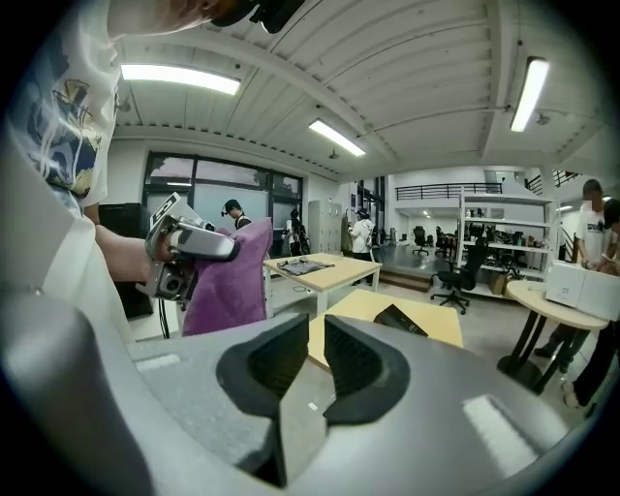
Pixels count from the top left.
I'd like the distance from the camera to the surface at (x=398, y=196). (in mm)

approximately 6155 millimeters

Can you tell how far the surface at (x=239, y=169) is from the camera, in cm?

approximately 249.0 centimeters

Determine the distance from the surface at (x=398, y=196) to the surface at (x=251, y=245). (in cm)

approximately 762.5 centimeters

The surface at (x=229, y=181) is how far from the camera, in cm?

approximately 239.8 centimeters

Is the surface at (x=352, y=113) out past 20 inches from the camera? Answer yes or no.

yes

